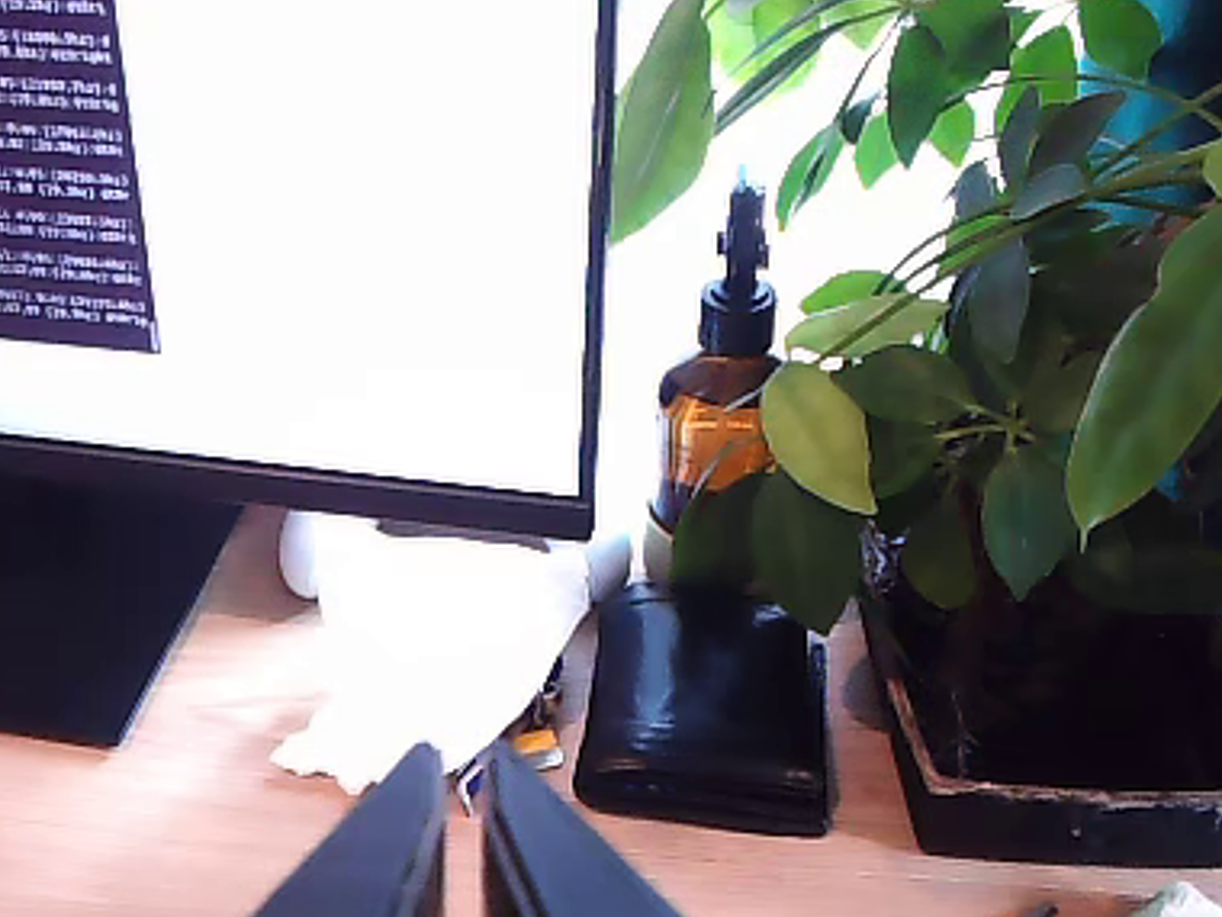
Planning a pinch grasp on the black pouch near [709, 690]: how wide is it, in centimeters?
about 8.8 cm

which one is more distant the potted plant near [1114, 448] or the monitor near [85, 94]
the monitor

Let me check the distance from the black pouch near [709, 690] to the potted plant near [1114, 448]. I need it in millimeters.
about 315 mm

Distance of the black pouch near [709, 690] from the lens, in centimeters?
about 56.6 cm

